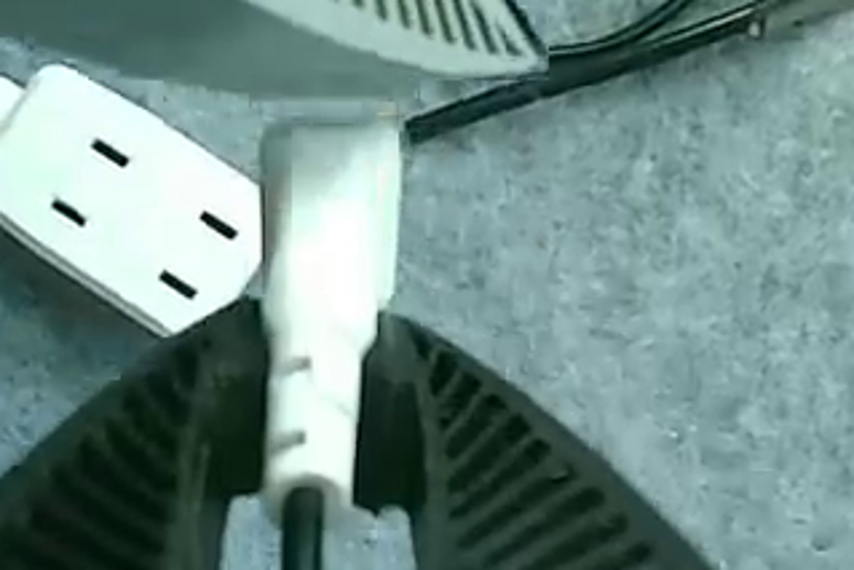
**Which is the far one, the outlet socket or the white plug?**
the outlet socket

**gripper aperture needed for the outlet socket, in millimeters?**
29 millimetres

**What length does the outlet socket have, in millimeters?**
48 millimetres

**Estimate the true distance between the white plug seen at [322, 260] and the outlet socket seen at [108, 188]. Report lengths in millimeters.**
88 millimetres

